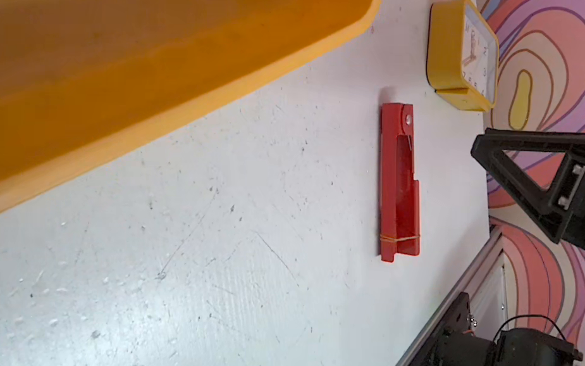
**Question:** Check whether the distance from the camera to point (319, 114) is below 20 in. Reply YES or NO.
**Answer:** YES.

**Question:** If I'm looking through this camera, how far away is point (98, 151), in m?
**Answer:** 0.140 m.

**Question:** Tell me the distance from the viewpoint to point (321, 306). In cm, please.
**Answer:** 34.6 cm.

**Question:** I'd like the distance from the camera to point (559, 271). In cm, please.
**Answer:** 67.1 cm.

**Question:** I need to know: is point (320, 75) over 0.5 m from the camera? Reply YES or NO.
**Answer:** NO.

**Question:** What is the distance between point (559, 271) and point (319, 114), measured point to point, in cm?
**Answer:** 58.0 cm.

